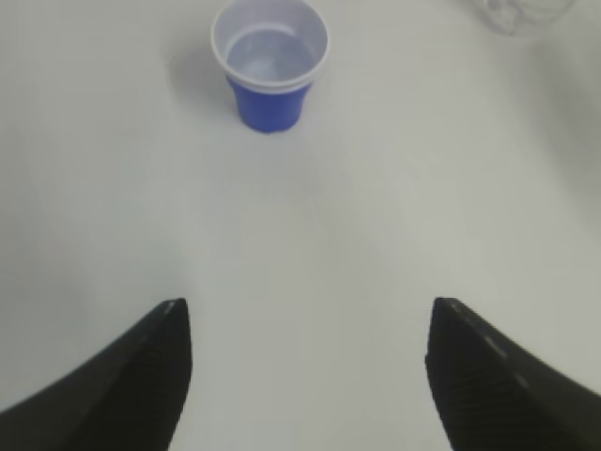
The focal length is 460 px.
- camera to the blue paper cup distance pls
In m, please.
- 0.334 meters.
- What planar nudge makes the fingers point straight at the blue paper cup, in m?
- 0.026 meters left, then 0.065 meters up.
